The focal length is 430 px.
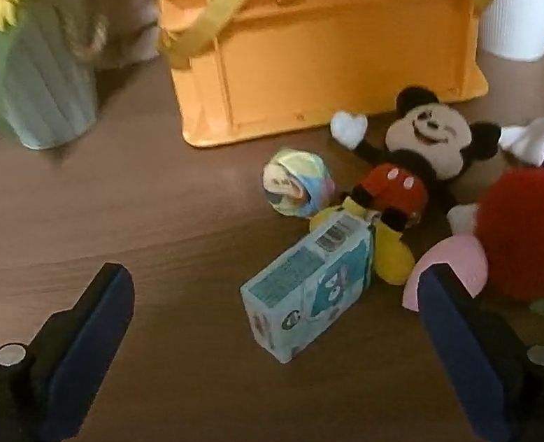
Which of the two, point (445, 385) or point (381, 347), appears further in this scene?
point (381, 347)

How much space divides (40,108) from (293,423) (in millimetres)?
343

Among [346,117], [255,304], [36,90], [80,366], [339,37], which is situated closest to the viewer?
[80,366]

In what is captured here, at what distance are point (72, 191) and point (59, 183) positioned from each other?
0.022 metres

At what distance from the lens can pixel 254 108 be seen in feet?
1.131

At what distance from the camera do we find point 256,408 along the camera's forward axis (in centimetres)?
20.5

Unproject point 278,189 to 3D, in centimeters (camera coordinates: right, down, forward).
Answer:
(0.4, -1.8, 24.6)

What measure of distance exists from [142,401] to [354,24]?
0.975ft

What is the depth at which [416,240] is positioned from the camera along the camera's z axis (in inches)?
10.50

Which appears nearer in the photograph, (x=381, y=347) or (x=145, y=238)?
(x=381, y=347)

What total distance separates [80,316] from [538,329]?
232 mm

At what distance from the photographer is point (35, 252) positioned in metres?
0.292

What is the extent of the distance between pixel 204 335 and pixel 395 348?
4.14 inches

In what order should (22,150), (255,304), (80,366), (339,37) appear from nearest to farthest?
1. (80,366)
2. (255,304)
3. (339,37)
4. (22,150)

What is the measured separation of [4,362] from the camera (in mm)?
72

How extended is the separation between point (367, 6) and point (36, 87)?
296 millimetres

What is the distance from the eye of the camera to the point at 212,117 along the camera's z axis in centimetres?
34.0

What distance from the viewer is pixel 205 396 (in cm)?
21.1

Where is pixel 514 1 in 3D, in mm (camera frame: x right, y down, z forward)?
(276, -235, 379)

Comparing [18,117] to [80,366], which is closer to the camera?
[80,366]

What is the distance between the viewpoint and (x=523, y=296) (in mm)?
209

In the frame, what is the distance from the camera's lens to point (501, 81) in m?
0.400

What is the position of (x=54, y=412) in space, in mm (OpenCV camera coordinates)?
(-41, 38, 69)
